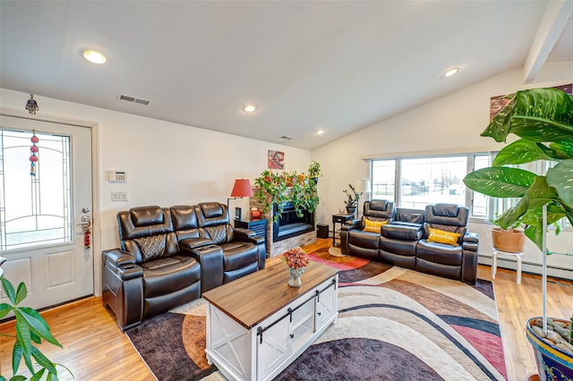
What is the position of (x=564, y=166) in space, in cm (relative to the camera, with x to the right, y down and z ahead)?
(91, -8, 78)

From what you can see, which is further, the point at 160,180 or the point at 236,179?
the point at 236,179

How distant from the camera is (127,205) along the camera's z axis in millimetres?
3225

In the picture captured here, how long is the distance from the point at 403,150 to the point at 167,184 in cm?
457

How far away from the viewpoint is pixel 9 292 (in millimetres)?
836

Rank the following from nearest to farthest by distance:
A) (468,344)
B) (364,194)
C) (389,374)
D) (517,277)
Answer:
(389,374) → (468,344) → (517,277) → (364,194)

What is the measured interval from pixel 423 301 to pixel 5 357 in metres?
4.05

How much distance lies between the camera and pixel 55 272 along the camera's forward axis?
2.70 m

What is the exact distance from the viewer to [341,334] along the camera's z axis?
225 centimetres

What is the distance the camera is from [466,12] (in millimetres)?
2490

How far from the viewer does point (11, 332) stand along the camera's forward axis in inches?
88.6

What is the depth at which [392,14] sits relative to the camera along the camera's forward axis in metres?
2.37

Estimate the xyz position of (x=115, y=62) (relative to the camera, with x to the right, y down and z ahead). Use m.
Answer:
(-1.61, -1.21, 2.25)

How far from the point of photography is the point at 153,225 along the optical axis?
3.12 metres

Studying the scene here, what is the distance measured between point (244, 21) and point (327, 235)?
484cm

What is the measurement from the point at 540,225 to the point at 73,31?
3298 mm

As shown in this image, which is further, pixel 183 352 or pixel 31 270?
pixel 31 270

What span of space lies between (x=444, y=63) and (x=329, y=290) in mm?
3489

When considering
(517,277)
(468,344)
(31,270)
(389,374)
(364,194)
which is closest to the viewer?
(389,374)

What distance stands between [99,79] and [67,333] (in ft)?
8.21

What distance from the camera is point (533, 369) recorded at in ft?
6.05

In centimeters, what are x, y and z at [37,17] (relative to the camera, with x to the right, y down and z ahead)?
(-181, -126, 173)

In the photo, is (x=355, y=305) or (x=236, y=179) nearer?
(x=355, y=305)
